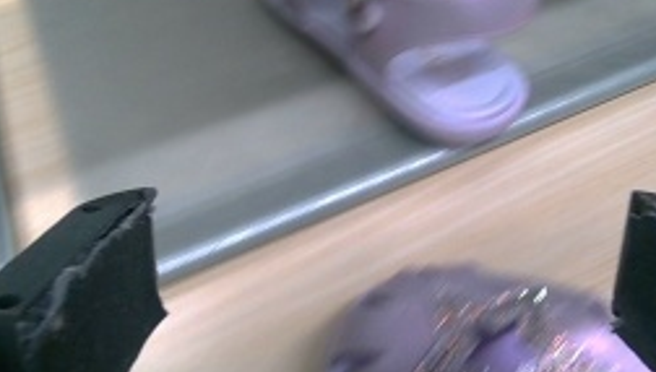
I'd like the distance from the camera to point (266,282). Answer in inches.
around 8.1 inches
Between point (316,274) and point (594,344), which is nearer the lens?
point (594,344)
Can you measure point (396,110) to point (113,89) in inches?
around 5.1 inches
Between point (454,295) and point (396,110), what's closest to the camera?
point (454,295)
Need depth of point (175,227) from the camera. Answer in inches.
around 8.4 inches
